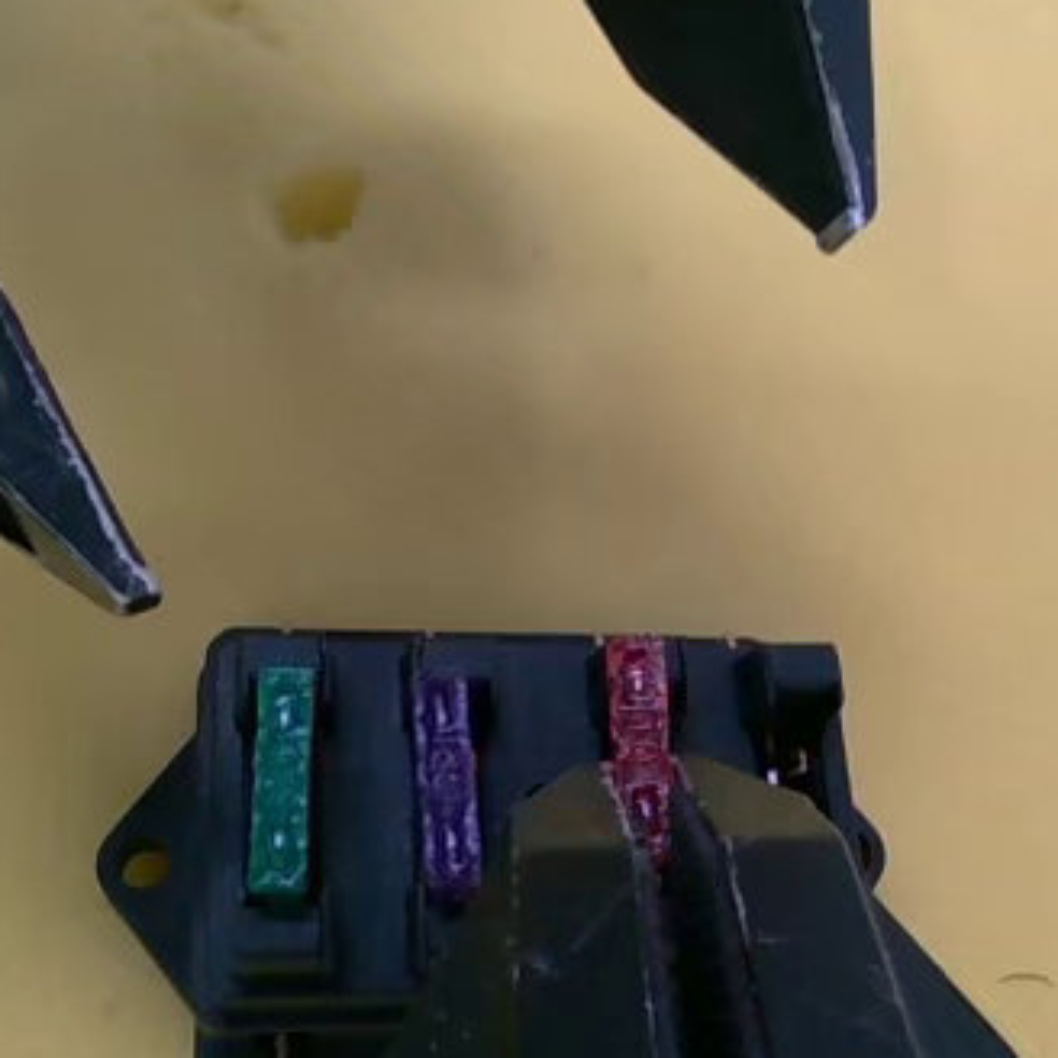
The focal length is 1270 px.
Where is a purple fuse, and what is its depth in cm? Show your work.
Pixel: (449, 820)
Endpoints: (438, 674), (454, 896)
Apparent span = √((454 - 438)² + (896 - 674)²) = 223 px
Actual span ≈ 2.1 cm
Distance = focal length × actual span / apparent span = 1270 × 2.1 / 223 = 12.0 cm
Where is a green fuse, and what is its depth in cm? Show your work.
Pixel: (279, 843)
Endpoints: (276, 898), (285, 666)
Apparent span = √((285 - 276)² + (898 - 666)²) = 232 px
Actual span ≈ 2.1 cm
Distance = focal length × actual span / apparent span = 1270 × 2.1 / 232 = 11.5 cm
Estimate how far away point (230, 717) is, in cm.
11.8
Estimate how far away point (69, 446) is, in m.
0.09
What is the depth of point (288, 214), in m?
0.16
